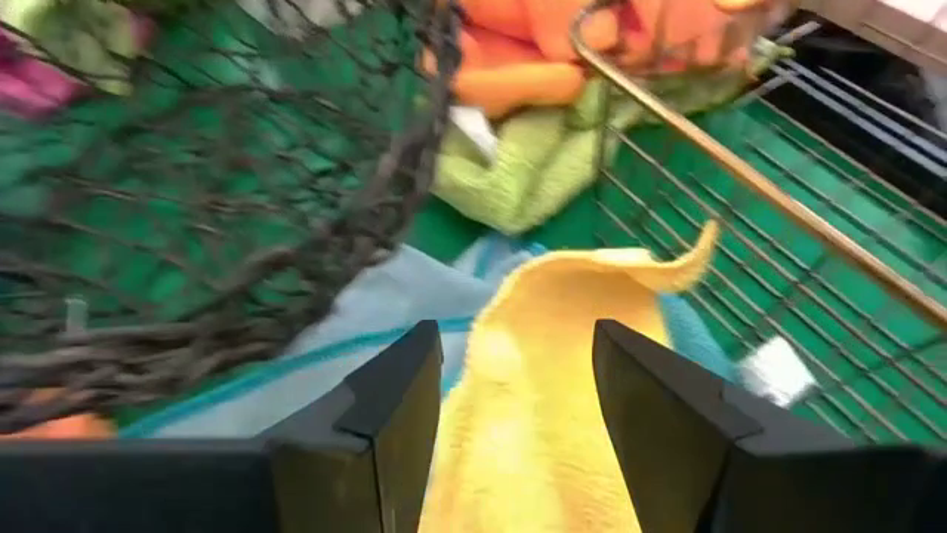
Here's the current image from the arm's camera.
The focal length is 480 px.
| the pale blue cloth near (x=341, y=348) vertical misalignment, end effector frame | 47 mm down |
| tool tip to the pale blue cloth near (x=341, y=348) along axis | 79 mm |
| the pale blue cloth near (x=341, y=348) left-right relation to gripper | left |
